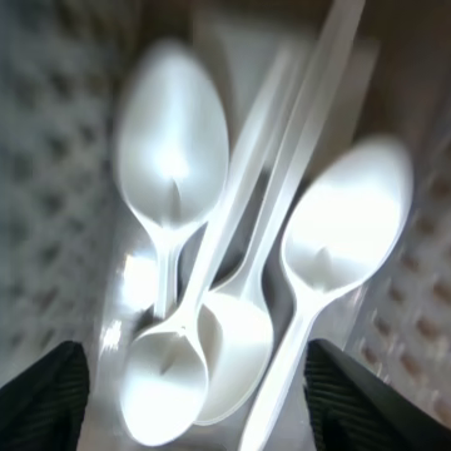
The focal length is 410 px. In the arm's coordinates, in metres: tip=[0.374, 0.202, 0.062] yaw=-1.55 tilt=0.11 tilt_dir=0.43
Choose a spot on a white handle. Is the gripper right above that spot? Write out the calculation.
White handle: at (274, 387)
Spot straight below the gripper: (196, 271)
Gap right in the image ≈ 0.035 m
Gap up in the image ≈ -0.064 m
Image right, in the arm's axes = (cos(yaw), sin(yaw)) = (cos(-1.55), sin(-1.55)) = (0.021, -1.000)
Image up, in the arm's axes = (-sin(yaw), cos(yaw)) = (1.000, 0.021)
Move = gap right * image right + gap up * image up = 0.035 * (0.021, -1.000) + (-0.064) * (1.000, 0.021) = (-0.063, -0.036) m
Goal = tip + move = (0.374, 0.202) + (-0.063, -0.036) = (0.311, 0.166) m
Distance to move = sqrt((-0.063)^2 + (-0.036)^2) = 0.073 m
Lined up (within 0.02 m)? 0.073 >= 0.02, so no
